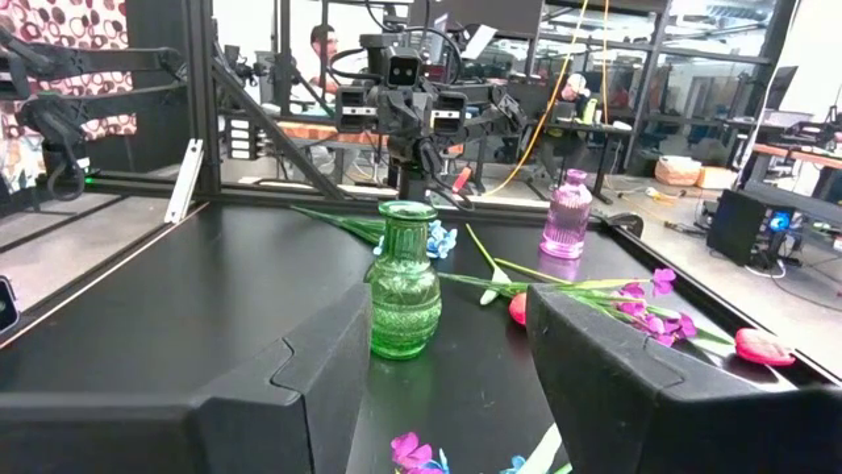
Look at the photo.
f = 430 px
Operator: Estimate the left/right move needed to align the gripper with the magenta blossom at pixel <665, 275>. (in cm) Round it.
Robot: right by 25 centimetres
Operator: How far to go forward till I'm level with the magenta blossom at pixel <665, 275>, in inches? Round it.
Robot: 12 inches
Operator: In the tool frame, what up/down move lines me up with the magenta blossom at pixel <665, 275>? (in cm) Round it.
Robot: down by 15 centimetres
